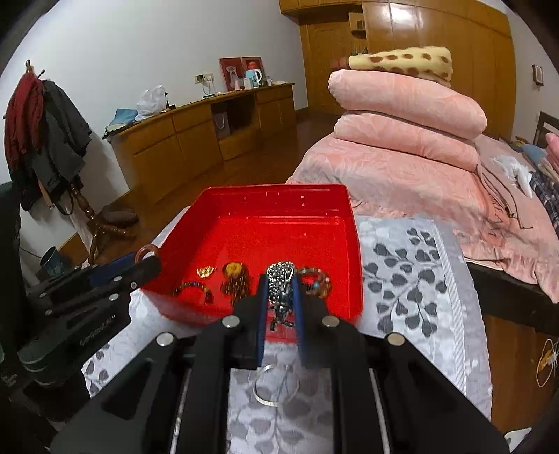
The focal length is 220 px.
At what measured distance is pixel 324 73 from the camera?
294.0 cm

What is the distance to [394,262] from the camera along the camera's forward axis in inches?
10.87

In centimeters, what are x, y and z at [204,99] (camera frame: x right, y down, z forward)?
(-63.1, -108.5, 147.8)

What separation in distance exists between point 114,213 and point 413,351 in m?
1.782

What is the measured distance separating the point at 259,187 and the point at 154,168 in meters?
1.343

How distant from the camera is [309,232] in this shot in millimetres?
350

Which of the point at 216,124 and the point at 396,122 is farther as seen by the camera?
the point at 216,124

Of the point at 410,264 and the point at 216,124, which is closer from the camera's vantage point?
the point at 410,264

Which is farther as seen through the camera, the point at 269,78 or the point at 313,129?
the point at 313,129

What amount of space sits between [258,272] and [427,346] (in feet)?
0.798

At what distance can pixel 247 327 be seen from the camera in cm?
8.1

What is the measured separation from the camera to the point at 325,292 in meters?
0.249

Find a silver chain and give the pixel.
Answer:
(279, 284)

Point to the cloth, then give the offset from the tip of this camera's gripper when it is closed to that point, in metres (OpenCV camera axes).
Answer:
(402, 279), offset (0.163, 0.032, 0.122)

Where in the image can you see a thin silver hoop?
(276,386)

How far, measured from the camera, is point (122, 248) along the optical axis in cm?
116.6

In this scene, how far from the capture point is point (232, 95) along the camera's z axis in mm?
1619

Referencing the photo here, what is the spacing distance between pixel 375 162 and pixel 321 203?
0.449 meters

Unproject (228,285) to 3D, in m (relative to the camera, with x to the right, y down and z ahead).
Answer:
(-0.069, 0.075, 0.274)

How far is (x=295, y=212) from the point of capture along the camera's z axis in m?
0.374
